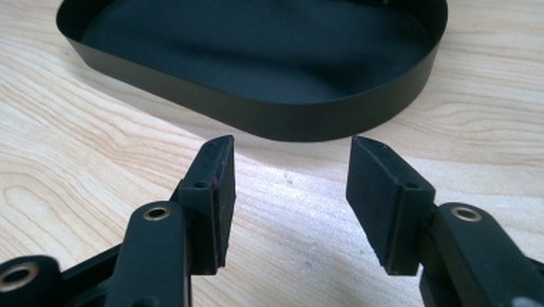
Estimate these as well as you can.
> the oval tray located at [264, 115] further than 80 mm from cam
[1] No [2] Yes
2
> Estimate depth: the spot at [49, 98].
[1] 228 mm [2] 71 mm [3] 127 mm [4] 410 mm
1
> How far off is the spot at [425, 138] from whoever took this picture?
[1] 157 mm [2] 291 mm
1
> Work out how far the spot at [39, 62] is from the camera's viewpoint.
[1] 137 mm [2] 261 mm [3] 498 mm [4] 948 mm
2
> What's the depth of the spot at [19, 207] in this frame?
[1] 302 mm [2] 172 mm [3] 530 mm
2
